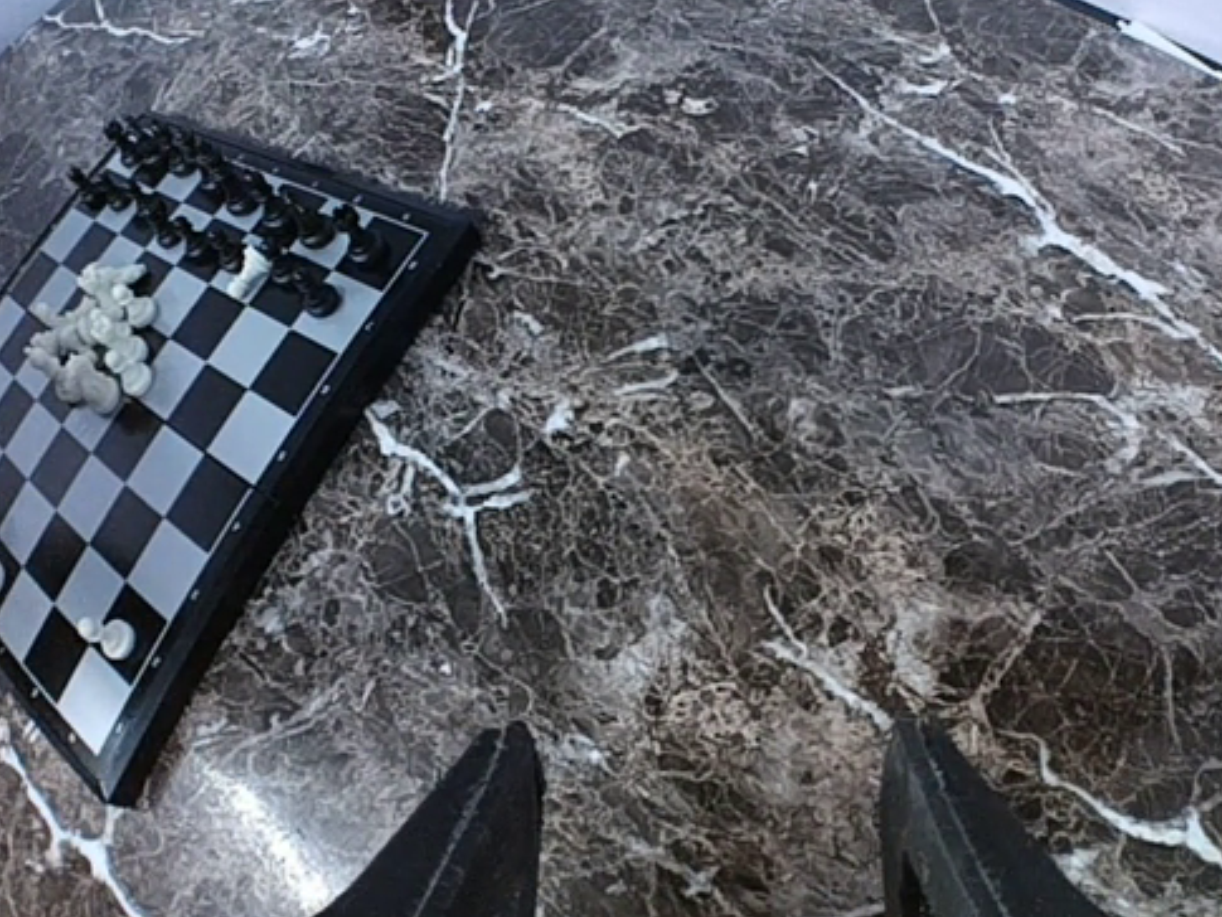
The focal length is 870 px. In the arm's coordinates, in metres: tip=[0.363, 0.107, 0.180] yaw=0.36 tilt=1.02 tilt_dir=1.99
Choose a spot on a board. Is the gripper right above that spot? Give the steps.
Board: pixel (144, 517)
Going straight down, the gripper lands at: (769, 801)
Offset right in the image ≈ -0.248 m
Offset up in the image ≈ 0.089 m
Image right, in the arm's axes = (cos(yaw), sin(yaw)) = (cos(0.36), sin(0.36)) = (0.936, 0.352)
Image up, in the arm's axes = (-sin(yaw), cos(yaw)) = (-0.352, 0.936)
Move = offset right × image right + offset up × image up = -0.248 × (0.936, 0.352) + 0.089 × (-0.352, 0.936) = (-0.263, -0.004) m
Target = tip + move = (0.363, 0.107) + (-0.263, -0.004) = (0.100, 0.103) m
Distance to move = √((-0.263)² + (-0.004)²) = 0.263 m
Lined up (within 0.02 m)? 0.263 ≥ 0.02, so no
